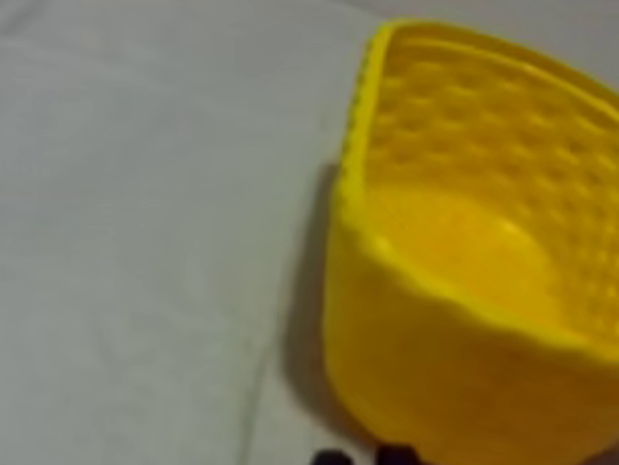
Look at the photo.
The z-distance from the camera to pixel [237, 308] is 365 mm.
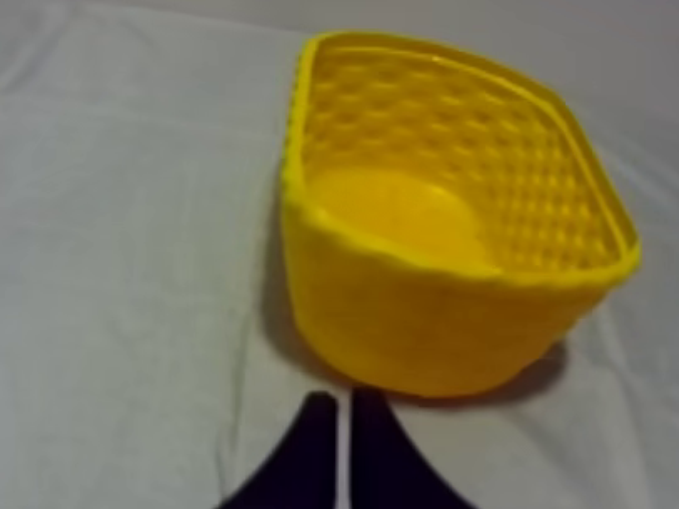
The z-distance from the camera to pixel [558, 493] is 306 mm.
